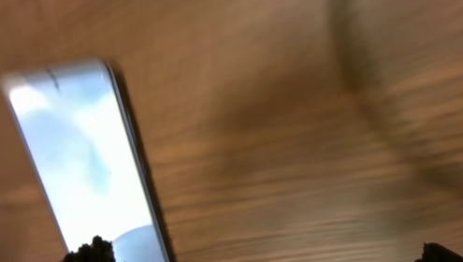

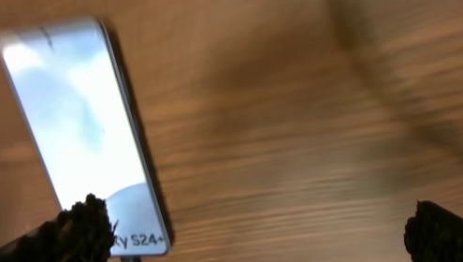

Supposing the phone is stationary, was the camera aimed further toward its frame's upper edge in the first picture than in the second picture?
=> yes
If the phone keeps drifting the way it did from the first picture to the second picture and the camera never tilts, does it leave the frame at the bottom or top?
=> top
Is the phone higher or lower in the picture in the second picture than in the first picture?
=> higher
